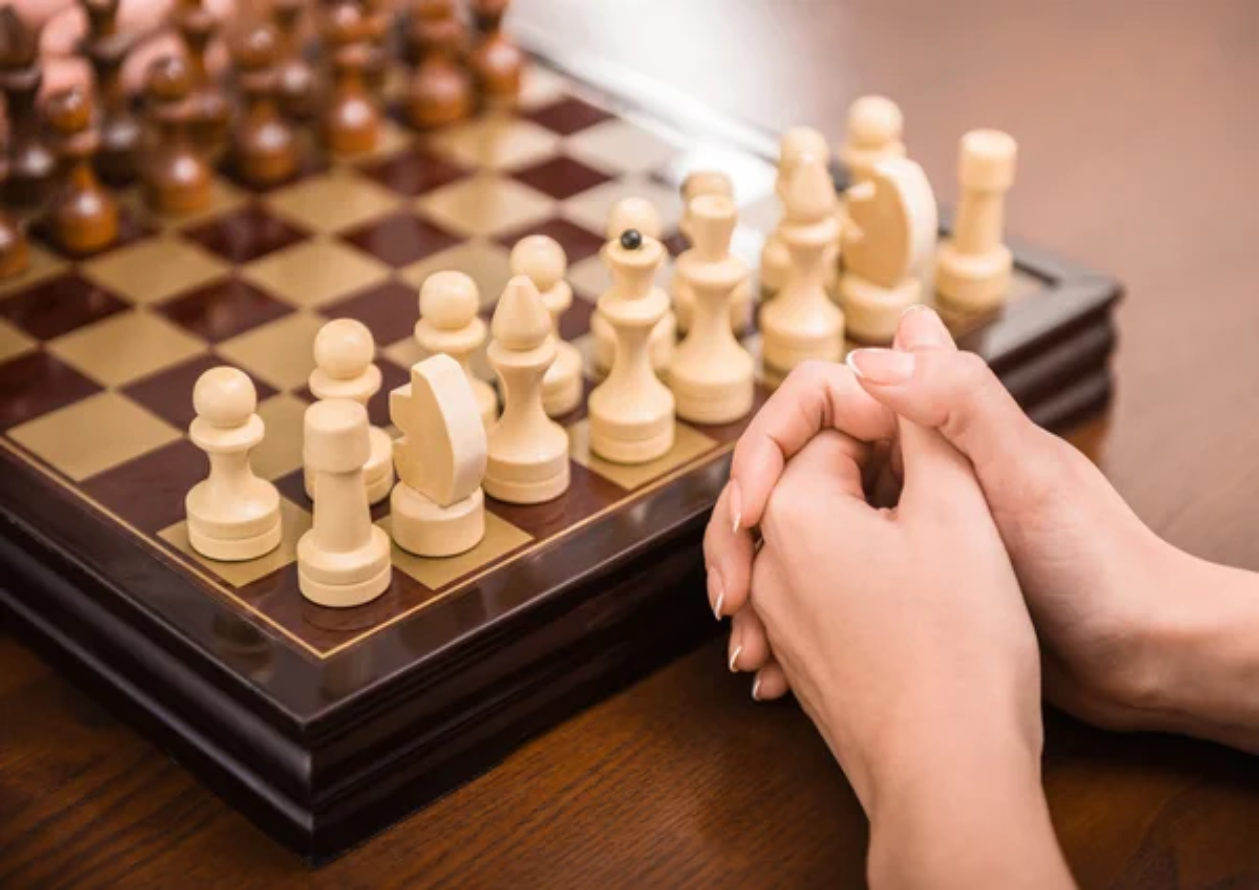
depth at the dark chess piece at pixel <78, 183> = 90.9 cm.
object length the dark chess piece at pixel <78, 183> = 5.1 cm.
